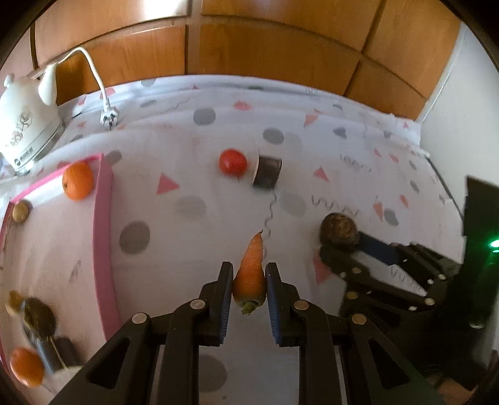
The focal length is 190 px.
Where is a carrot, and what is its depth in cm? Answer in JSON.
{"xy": [248, 284], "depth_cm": 10.6}
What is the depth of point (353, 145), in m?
0.285
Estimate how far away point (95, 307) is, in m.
0.102
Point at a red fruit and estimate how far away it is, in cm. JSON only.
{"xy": [233, 162], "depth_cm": 18.6}
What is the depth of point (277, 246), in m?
0.163
